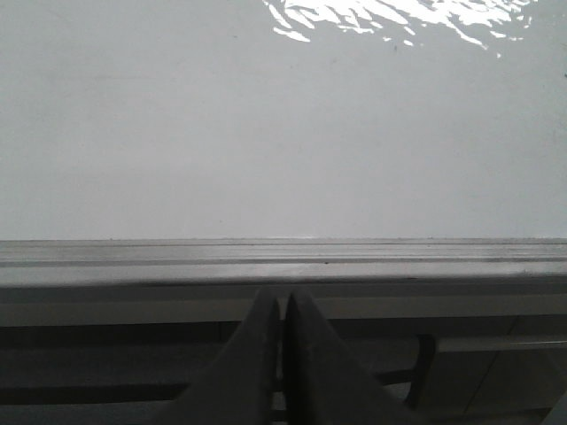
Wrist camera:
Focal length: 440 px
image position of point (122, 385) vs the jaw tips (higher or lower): lower
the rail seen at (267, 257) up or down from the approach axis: down
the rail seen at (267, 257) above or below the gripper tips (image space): above
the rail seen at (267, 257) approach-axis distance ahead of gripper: 7.7 centimeters
